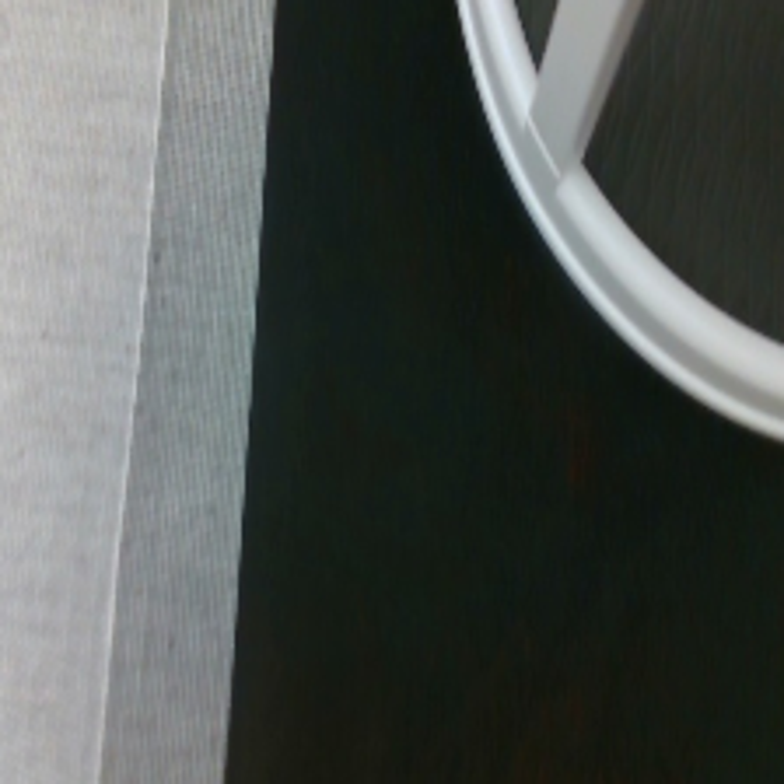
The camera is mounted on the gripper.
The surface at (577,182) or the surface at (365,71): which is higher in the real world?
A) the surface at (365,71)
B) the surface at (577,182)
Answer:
B)
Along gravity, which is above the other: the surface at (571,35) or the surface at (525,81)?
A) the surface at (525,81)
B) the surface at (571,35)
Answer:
B)
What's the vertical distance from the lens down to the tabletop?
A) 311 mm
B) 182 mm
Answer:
A)
